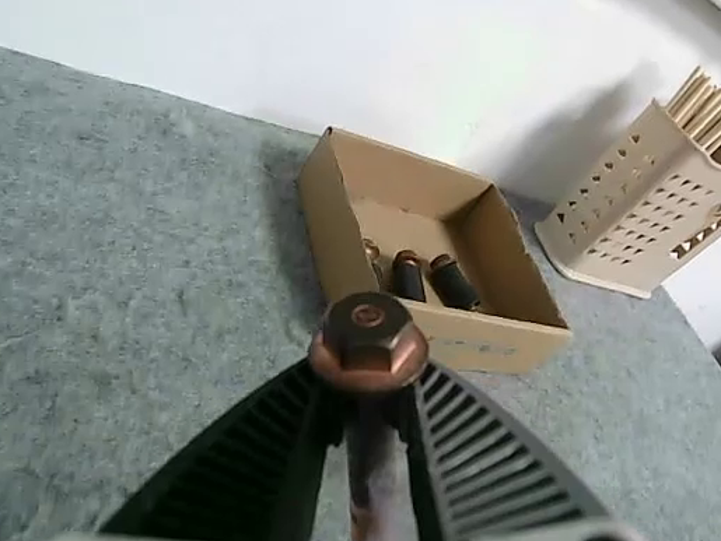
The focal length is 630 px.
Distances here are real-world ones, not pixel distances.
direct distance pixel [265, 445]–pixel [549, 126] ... 0.53 metres
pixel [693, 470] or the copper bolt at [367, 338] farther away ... Pixel [693, 470]
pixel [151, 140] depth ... 0.39 metres
